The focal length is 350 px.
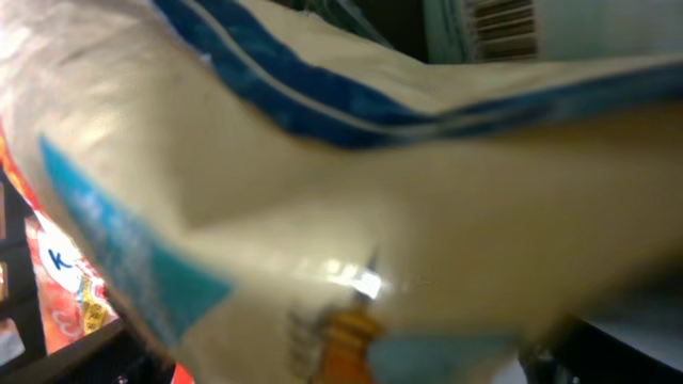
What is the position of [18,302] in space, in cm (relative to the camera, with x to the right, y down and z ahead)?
(-12.6, 4.3, 13.3)

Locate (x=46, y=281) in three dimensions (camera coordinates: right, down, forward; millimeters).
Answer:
(-105, 31, 121)

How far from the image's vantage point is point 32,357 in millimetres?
146

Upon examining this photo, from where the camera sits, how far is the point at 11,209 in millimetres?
111

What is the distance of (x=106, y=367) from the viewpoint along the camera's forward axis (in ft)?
0.23

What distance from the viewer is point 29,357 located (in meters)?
0.14

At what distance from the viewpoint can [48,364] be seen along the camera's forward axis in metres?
0.06

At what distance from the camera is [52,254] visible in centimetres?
11.5

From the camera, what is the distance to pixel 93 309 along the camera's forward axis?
12.2 cm

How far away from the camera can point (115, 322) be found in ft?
0.26

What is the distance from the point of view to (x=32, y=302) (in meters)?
0.14

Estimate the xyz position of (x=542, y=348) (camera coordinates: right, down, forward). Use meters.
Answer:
(0.043, 0.034, 0.075)
